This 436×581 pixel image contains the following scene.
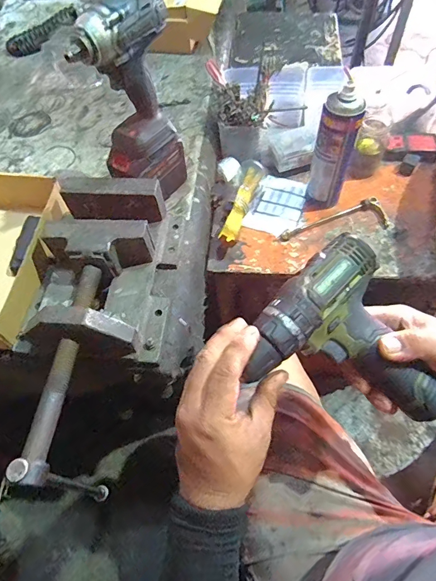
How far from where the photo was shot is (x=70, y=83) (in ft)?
2.840

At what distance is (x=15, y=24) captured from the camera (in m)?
1.039

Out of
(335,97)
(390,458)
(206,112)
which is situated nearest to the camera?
(335,97)

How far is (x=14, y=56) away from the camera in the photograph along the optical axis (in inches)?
37.82

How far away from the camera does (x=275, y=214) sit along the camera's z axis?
0.744m

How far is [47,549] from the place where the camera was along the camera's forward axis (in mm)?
910

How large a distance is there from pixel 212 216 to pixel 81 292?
0.314 meters

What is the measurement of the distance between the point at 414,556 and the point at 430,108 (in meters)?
0.775

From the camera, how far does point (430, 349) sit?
34.7 centimetres

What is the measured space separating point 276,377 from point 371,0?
1.860m

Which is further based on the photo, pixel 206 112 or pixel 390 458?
pixel 390 458

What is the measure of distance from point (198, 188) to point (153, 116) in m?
0.152

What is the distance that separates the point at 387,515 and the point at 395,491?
0.460 m

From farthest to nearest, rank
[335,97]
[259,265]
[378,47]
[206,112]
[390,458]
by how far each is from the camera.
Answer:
[378,47] → [390,458] → [206,112] → [259,265] → [335,97]

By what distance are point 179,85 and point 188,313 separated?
56.7 centimetres

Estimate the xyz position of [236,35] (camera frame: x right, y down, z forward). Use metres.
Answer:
(0.050, -0.680, 1.044)

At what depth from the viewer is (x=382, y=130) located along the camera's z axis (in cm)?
71.2

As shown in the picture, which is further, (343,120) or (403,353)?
(343,120)

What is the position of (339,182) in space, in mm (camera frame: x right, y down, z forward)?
(211, -188, 678)

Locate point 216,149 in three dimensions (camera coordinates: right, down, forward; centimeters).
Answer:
(-0.4, -29.2, 80.6)

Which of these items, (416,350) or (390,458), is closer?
(416,350)

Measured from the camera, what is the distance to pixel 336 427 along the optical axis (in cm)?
57.0

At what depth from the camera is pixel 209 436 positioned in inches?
12.27
